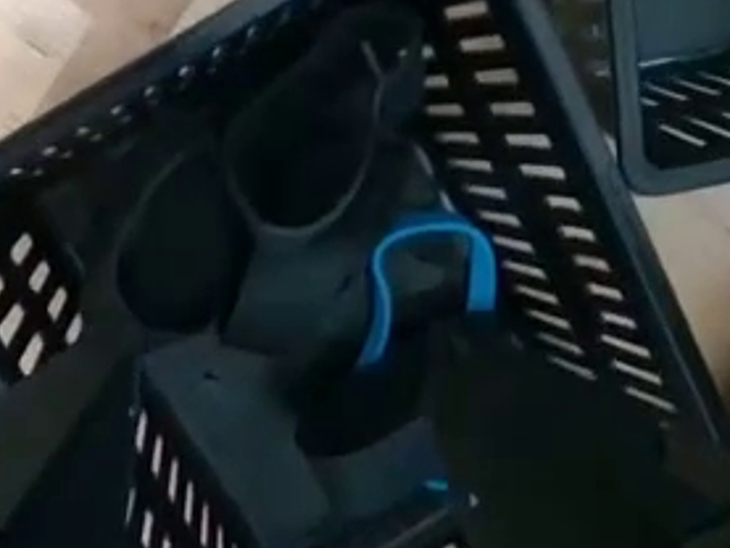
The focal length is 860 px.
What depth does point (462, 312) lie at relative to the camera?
209 mm

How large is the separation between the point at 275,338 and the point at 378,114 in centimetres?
5.2

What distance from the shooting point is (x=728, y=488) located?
0.071 m

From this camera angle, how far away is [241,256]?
0.175 m

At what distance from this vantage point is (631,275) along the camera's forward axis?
0.554ft

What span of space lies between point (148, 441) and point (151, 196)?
0.056 meters

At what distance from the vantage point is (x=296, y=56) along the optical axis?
173mm

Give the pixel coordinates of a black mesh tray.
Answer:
[507,138]

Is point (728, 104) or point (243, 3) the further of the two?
point (728, 104)

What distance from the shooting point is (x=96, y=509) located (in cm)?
8.1

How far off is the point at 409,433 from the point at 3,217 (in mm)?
102

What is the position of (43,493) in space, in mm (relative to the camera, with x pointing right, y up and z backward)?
(-25, -17, -64)

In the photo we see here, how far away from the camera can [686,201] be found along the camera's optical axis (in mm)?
230

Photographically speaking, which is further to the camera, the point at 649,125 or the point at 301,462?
the point at 301,462

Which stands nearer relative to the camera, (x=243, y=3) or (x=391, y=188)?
(x=243, y=3)

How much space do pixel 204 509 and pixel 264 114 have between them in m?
0.093

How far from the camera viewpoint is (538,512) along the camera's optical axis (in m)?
0.085

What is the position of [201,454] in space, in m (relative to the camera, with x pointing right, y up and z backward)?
(-0.039, -0.043, -0.202)
